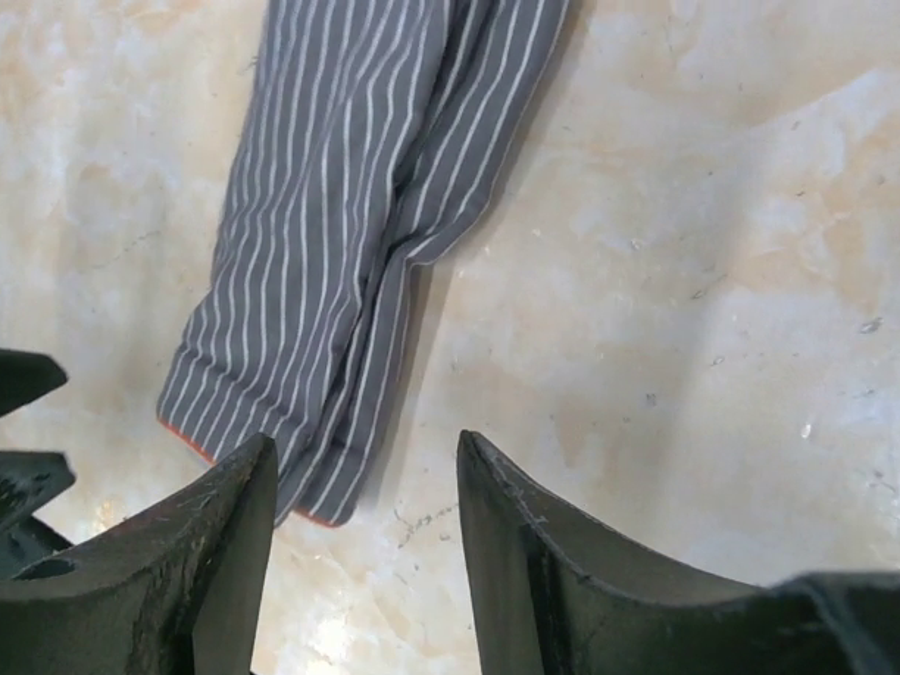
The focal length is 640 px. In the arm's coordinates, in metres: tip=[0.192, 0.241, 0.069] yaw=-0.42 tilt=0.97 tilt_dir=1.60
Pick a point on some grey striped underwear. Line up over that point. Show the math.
Grey striped underwear: at (394, 81)
Spot straight below the gripper: (465, 419)
Gap right in the picture ≈ -0.010 m
Gap up in the picture ≈ 0.096 m
Picture right, in the arm's axes = (cos(yaw), sin(yaw)) = (cos(-0.42), sin(-0.42)) = (0.913, -0.408)
Picture up, in the arm's axes = (-sin(yaw), cos(yaw)) = (0.408, 0.913)
Move = gap right × picture right + gap up × picture up = -0.010 × (0.913, -0.408) + 0.096 × (0.408, 0.913) = (0.030, 0.092) m
Target = tip + move = (0.192, 0.241) + (0.030, 0.092) = (0.222, 0.333) m
Distance to move = √(0.030² + 0.092²) = 0.097 m
Already lined up (within 0.02 m)? 0.097 ≥ 0.02, so no
